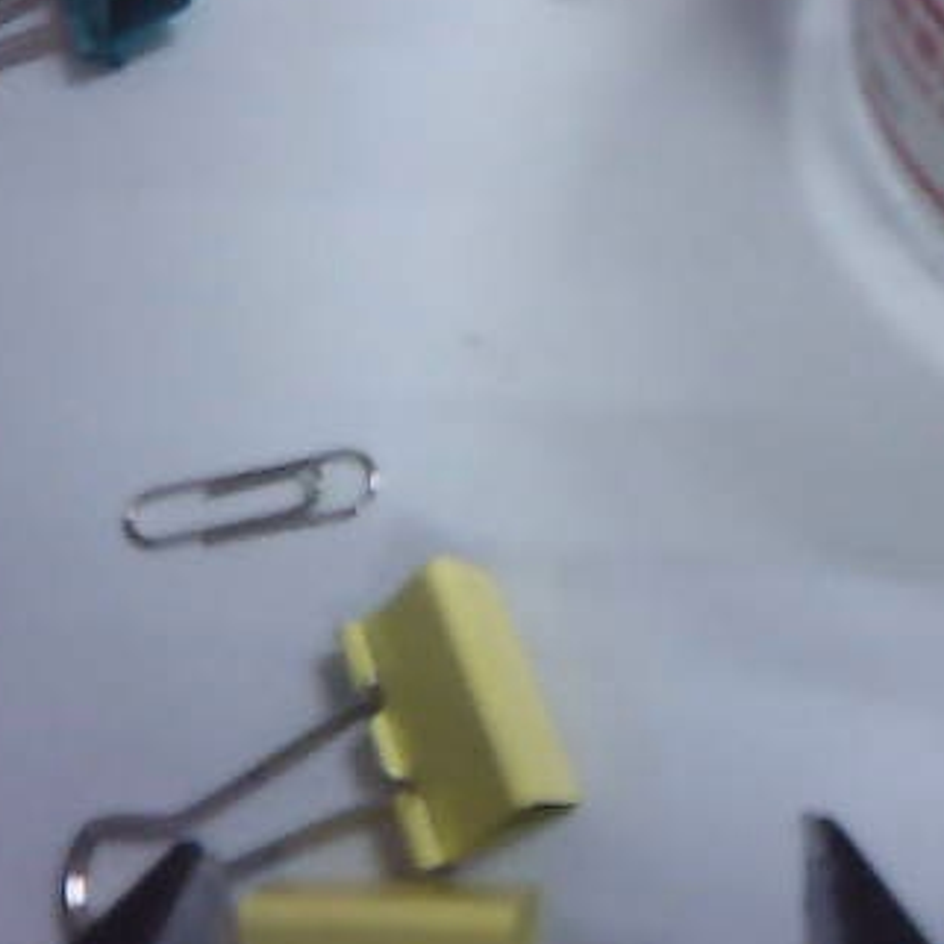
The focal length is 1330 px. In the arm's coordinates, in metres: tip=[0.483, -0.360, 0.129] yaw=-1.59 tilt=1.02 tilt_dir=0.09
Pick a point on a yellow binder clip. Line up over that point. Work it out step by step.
Yellow binder clip: pixel (448, 698)
Going straight down, the gripper lands at: (603, 920)
Offset right in the picture ≈ -0.014 m
Offset up in the picture ≈ 0.018 m
Picture right, in the arm's axes = (cos(yaw), sin(yaw)) = (cos(-1.59), sin(-1.59)) = (-0.019, -1.000)
Picture up, in the arm's axes = (-sin(yaw), cos(yaw)) = (1.000, -0.019)
Move = offset right × picture right + offset up × picture up = -0.014 × (-0.019, -1.000) + 0.018 × (1.000, -0.019) = (0.018, 0.014) m
New position = tip + move = (0.483, -0.360) + (0.018, 0.014) = (0.501, -0.346) m
Length of the move = √(0.018² + 0.014²) = 0.023 m
Lined up already (within 0.02 m)? 0.023 ≥ 0.02, so no
